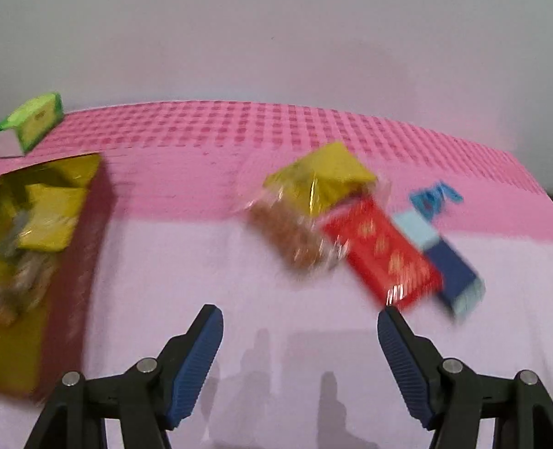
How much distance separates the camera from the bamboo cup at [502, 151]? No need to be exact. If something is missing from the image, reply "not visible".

not visible

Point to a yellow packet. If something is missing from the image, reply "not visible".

[322, 177]

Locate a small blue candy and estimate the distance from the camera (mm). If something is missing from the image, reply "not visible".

[435, 198], 286 millimeters

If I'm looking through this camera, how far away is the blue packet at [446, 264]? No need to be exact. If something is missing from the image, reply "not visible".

about 222 millimeters

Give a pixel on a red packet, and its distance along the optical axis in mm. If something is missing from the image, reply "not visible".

[380, 255], 224 millimeters

